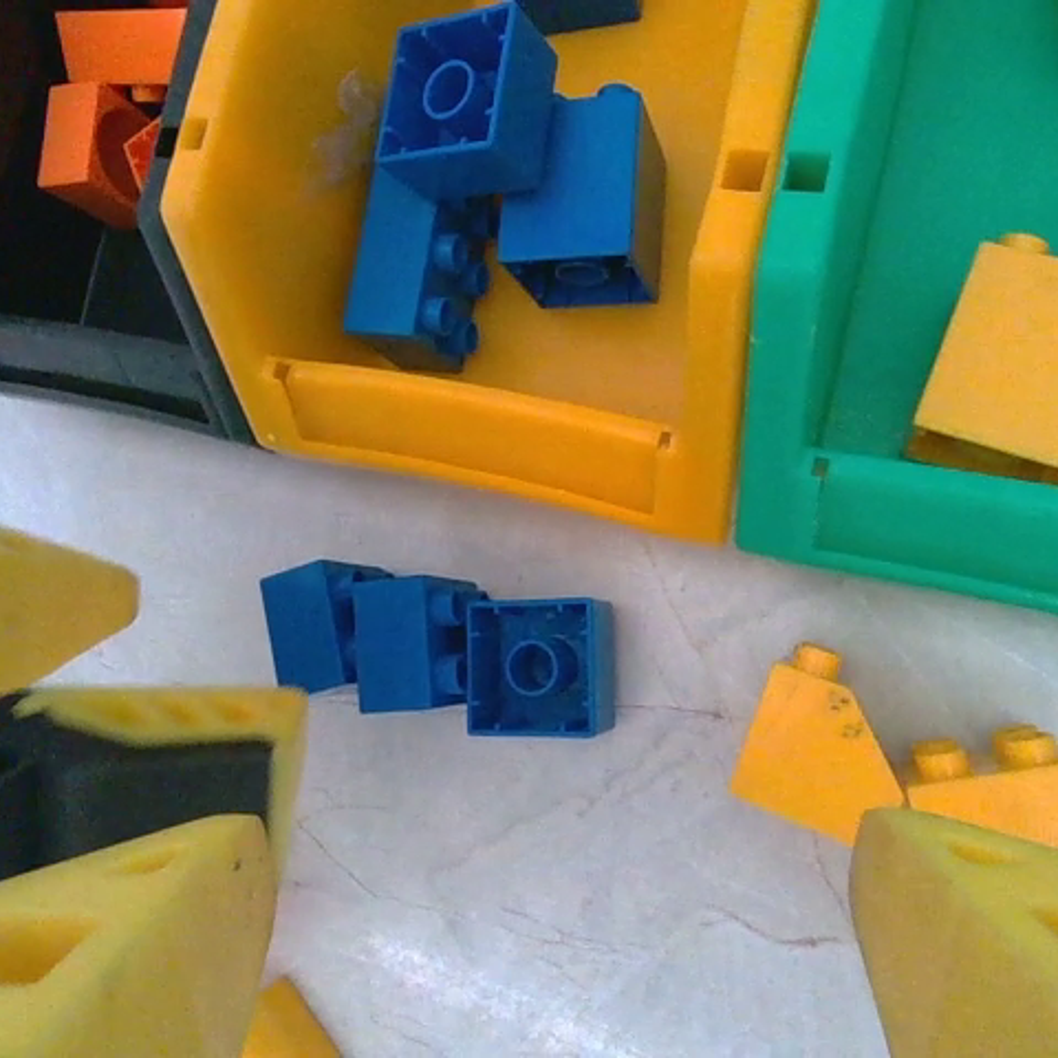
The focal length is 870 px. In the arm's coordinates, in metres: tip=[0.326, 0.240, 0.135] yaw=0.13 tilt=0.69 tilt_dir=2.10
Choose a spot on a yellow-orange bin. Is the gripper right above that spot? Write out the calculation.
Yellow-orange bin: at (631, 461)
Going straight down, the gripper lands at: (715, 756)
Error right in the image ≈ -0.008 m
Error up in the image ≈ 0.063 m
Image right, in the arm's axes = (cos(yaw), sin(yaw)) = (cos(0.13), sin(0.13)) = (0.992, 0.130)
Image up, in the arm's axes = (-sin(yaw), cos(yaw)) = (-0.130, 0.992)
Move = error right × image right + error up × image up = -0.008 × (0.992, 0.130) + 0.063 × (-0.130, 0.992) = (-0.016, 0.061) m
Target = tip + move = (0.326, 0.240) + (-0.016, 0.061) = (0.310, 0.301) m
Length of the move = √((-0.016)² + 0.061²) = 0.063 m
Lined up (within 0.02 m)? 0.063 ≥ 0.02, so no
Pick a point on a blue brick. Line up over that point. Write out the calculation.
Blue brick: at (538, 655)
Going straight down, the gripper lands at: (715, 756)
Error right in the image ≈ -0.039 m
Error up in the image ≈ 0.025 m
Image right, in the arm's axes = (cos(yaw), sin(yaw)) = (cos(0.13), sin(0.13)) = (0.992, 0.130)
Image up, in the arm's axes = (-sin(yaw), cos(yaw)) = (-0.130, 0.992)
Move = error right × image right + error up × image up = -0.039 × (0.992, 0.130) + 0.025 × (-0.130, 0.992) = (-0.042, 0.020) m
Target = tip + move = (0.326, 0.240) + (-0.042, 0.020) = (0.284, 0.260) m
Length of the move = √((-0.042)² + 0.020²) = 0.047 m
Lined up before the move (within 0.02 m)? 0.047 ≥ 0.02, so no
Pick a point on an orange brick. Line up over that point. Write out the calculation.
Orange brick: at (93, 120)
Going straight down, the gripper lands at: (715, 756)
Error right in the image ≈ -0.167 m
Error up in the image ≈ 0.183 m
Image right, in the arm's axes = (cos(yaw), sin(yaw)) = (cos(0.13), sin(0.13)) = (0.992, 0.130)
Image up, in the arm's axes = (-sin(yaw), cos(yaw)) = (-0.130, 0.992)
Move = error right × image right + error up × image up = -0.167 × (0.992, 0.130) + 0.183 × (-0.130, 0.992) = (-0.189, 0.160) m
Target = tip + move = (0.326, 0.240) + (-0.189, 0.160) = (0.137, 0.400) m
Length of the move = √((-0.189)² + 0.160²) = 0.248 m
Lined up before the move (within 0.02 m)? 0.248 ≥ 0.02, so no
